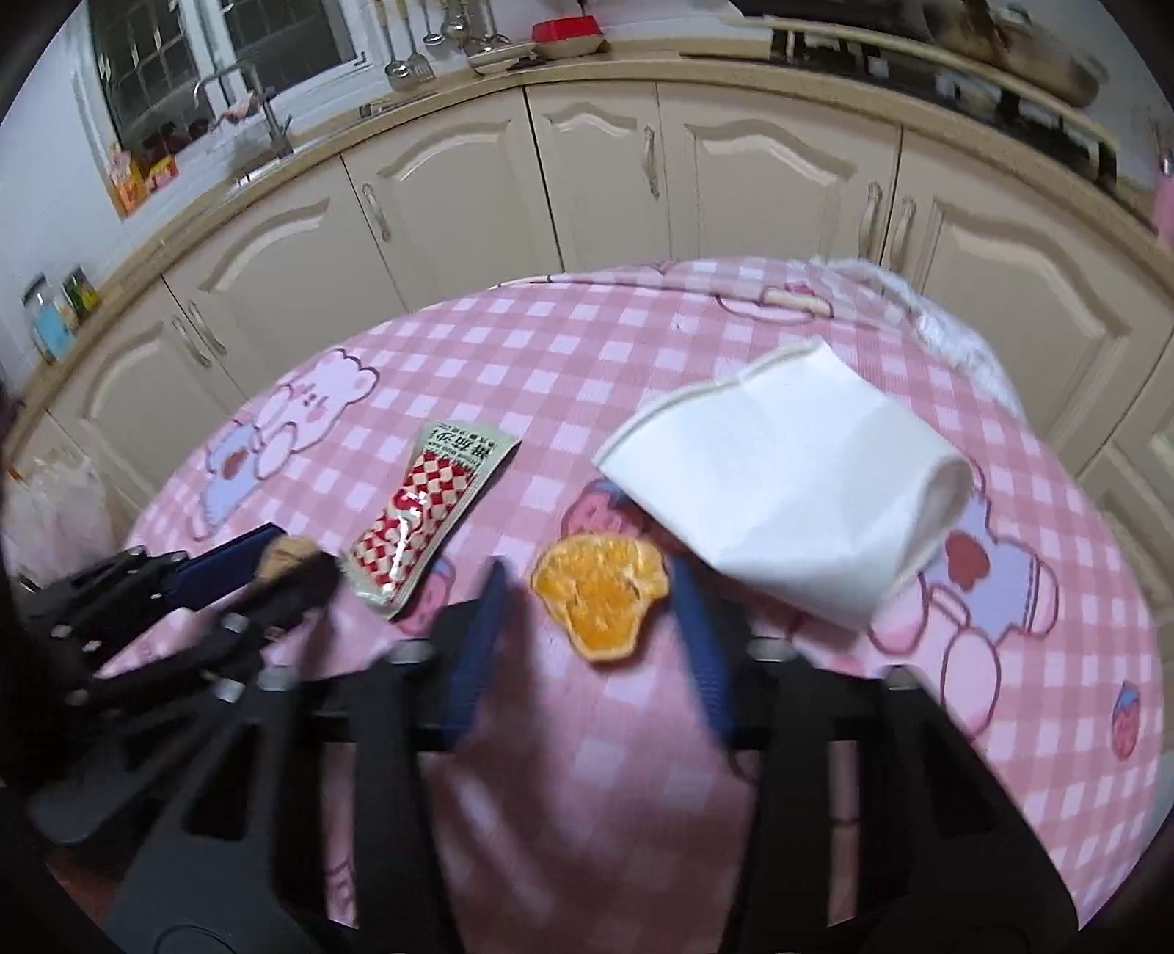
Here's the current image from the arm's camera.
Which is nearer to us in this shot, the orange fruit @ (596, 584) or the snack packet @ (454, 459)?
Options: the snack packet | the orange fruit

the orange fruit

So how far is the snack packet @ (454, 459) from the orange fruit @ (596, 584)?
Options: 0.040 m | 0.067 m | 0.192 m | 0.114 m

0.067 m

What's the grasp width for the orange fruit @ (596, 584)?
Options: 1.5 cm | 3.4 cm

3.4 cm

